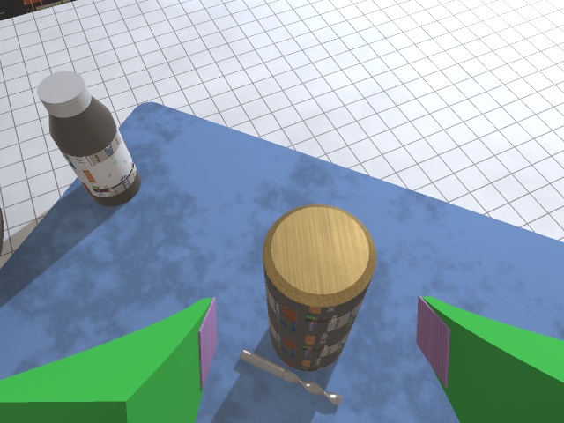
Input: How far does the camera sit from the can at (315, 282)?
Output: 7.9 inches or so.
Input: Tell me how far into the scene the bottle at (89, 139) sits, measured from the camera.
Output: That's 12.3 inches.
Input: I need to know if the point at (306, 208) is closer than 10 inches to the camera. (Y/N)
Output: Y
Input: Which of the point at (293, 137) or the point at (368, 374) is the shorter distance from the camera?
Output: The point at (368, 374) sits closer.
